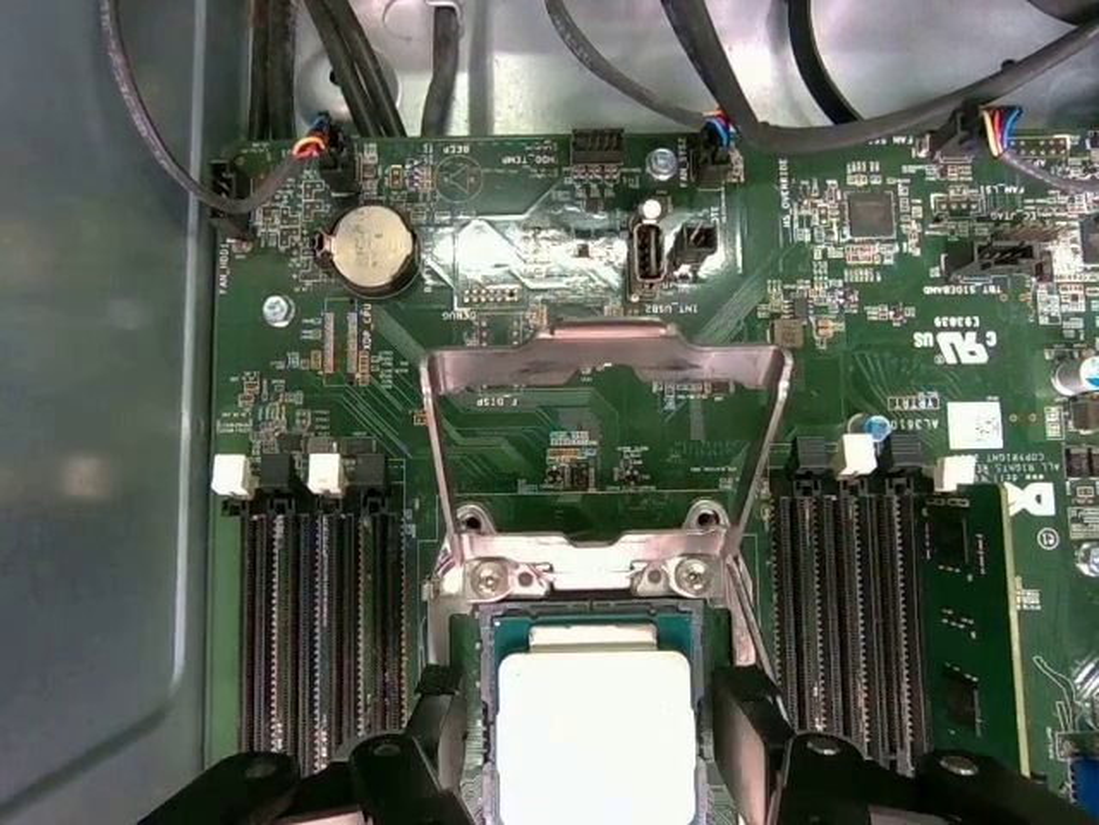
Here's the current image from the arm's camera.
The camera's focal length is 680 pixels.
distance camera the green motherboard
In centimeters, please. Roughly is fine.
17

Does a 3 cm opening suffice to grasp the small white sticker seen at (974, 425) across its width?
Yes

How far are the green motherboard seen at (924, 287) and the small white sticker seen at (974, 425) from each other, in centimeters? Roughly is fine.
4

